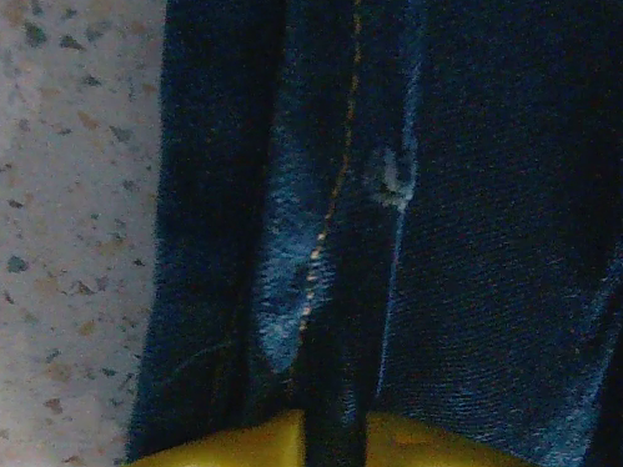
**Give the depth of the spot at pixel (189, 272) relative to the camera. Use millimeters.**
The estimated depth of the spot at pixel (189, 272) from the camera is 75 mm.

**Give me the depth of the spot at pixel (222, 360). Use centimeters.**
In this image, the depth of the spot at pixel (222, 360) is roughly 8.0 cm.

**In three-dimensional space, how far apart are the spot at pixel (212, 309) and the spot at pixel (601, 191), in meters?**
The vector from the spot at pixel (212, 309) to the spot at pixel (601, 191) has a length of 0.078 m.

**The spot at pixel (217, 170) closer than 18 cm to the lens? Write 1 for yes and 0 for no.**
1

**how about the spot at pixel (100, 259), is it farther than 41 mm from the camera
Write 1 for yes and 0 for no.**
1

